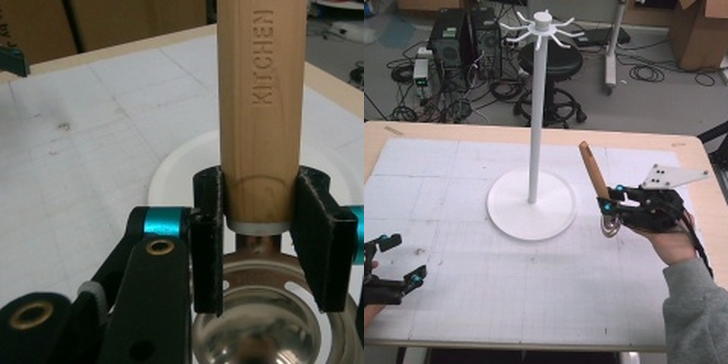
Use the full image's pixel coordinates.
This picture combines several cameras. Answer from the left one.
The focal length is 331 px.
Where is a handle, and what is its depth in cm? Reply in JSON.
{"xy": [260, 97], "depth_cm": 9.0}
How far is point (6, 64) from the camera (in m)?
0.375
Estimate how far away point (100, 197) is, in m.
0.331
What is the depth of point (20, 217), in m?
0.314
